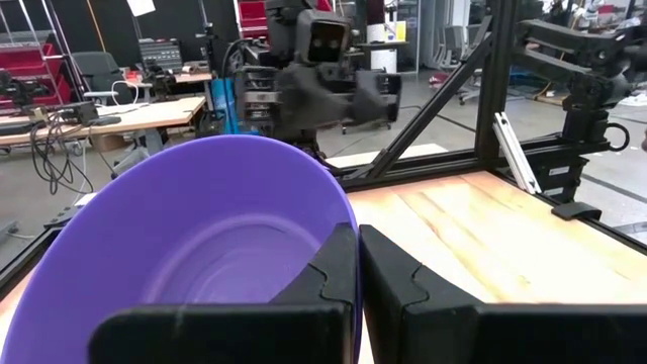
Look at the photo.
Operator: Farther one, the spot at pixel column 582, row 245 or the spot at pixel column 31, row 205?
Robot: the spot at pixel column 31, row 205
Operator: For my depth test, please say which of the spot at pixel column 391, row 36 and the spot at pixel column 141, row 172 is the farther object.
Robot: the spot at pixel column 391, row 36
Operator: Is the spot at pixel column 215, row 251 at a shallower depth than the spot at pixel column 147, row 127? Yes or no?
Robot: yes
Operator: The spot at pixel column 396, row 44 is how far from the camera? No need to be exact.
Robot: around 11 feet
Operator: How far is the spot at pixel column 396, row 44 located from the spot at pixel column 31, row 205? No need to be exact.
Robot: around 12 feet
